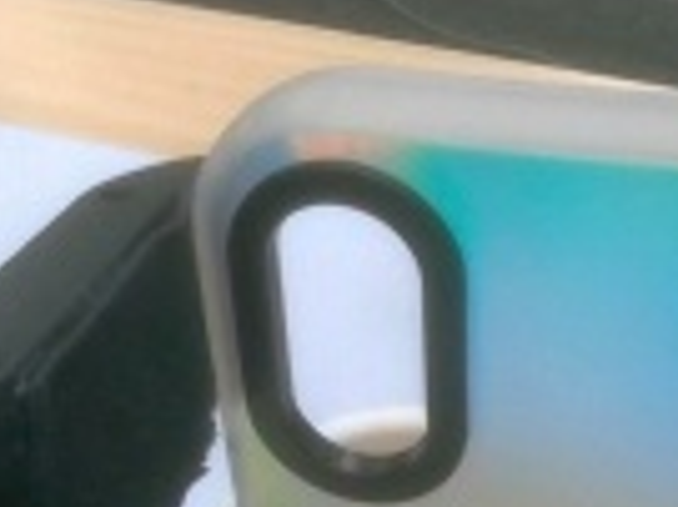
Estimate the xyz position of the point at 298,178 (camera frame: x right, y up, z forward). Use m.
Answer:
(-0.002, 0.005, 0.077)

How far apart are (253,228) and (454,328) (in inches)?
0.63

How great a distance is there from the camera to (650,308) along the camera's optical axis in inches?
2.94

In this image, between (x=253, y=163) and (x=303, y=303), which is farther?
(x=303, y=303)

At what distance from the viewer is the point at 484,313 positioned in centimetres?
7.8

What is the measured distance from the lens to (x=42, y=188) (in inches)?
12.39

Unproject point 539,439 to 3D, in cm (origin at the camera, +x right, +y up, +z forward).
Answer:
(1.5, -1.4, 8.2)

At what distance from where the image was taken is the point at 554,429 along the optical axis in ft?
0.268

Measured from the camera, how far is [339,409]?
0.818 ft

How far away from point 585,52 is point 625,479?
142.0cm

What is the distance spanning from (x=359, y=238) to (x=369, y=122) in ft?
0.698

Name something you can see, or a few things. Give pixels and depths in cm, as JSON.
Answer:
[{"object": "phone case", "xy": [675, 394], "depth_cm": 7.8}]

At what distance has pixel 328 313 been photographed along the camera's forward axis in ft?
0.885

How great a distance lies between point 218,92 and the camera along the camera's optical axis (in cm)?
37.1

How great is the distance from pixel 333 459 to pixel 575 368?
0.86 inches

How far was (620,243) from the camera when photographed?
0.073m
